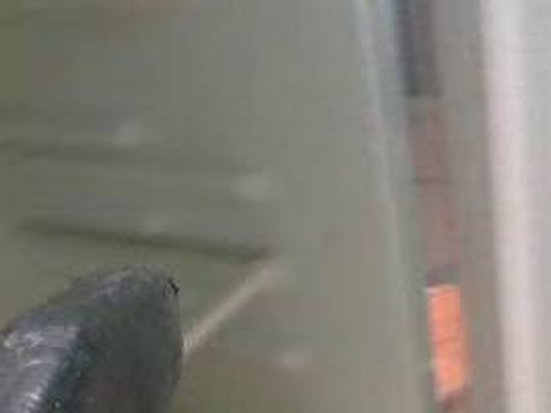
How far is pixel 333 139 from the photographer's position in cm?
44.7

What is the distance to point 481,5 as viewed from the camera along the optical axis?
0.367 metres

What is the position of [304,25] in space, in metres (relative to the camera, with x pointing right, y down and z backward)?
(0.015, -0.089, -0.422)

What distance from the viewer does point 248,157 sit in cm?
48.2

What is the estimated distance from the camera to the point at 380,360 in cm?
51.2

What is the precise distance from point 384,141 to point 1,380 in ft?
1.225

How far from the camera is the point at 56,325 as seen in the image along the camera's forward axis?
78 millimetres

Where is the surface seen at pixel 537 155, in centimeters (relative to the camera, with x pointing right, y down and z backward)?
(11.4, -2.2, -35.6)

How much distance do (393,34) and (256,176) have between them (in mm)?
126

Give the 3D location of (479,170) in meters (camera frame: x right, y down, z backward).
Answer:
(0.101, -0.018, -0.407)

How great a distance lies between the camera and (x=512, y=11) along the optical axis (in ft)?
1.134

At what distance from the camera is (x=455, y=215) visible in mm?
432

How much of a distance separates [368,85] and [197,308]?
163mm

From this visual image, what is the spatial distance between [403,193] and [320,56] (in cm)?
8.3

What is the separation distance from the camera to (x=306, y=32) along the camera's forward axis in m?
0.423

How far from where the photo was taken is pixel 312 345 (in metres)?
0.532

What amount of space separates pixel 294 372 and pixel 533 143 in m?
0.260
